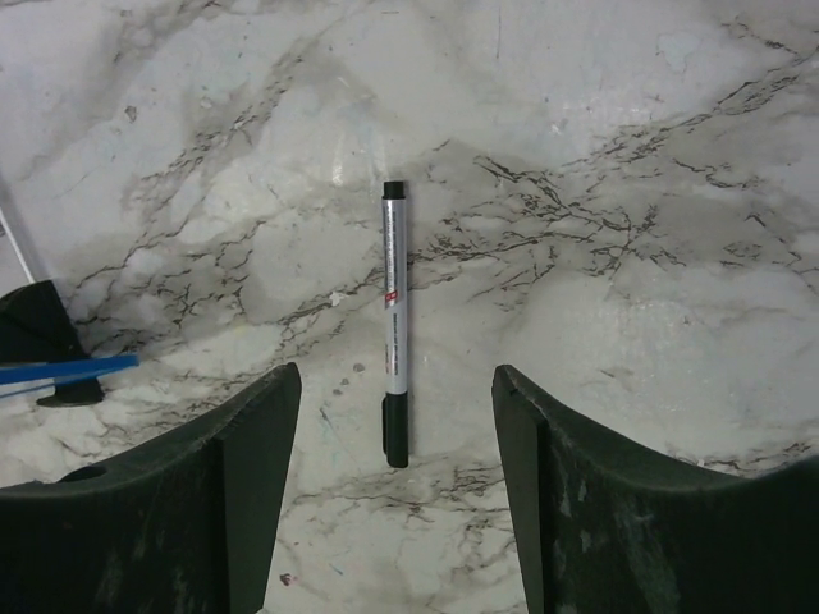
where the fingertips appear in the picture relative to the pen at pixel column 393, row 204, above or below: Below.
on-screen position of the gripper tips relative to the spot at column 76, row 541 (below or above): Above.
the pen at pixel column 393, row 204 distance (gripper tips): 9.5 centimeters.
